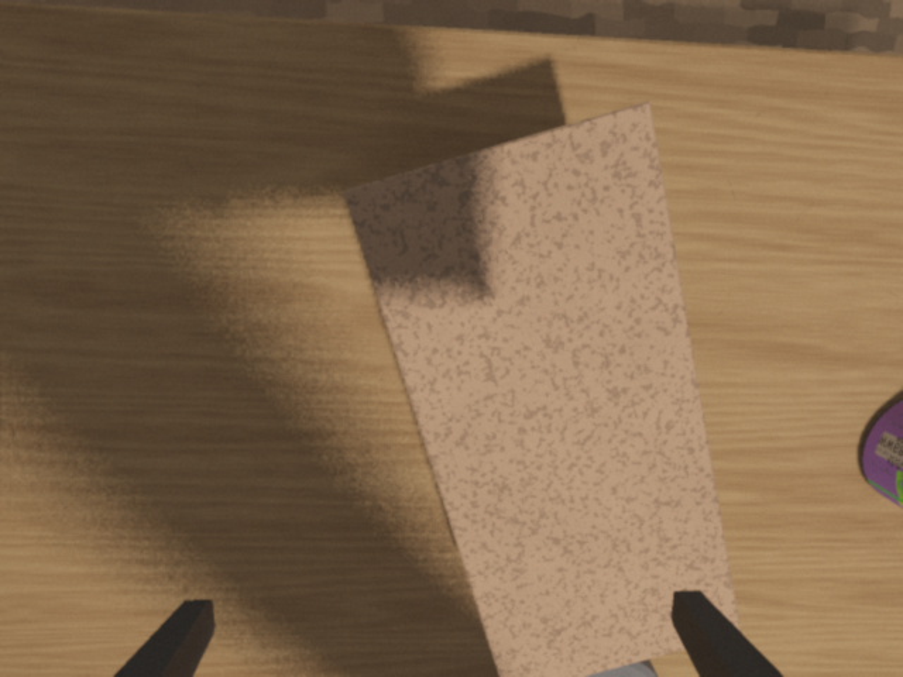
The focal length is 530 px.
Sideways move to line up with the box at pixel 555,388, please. 3.7 centimeters right, more or less.
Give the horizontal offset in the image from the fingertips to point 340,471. Just about 5.4 centimeters left.
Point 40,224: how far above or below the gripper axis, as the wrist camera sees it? Estimate: 4.7 centimeters up.
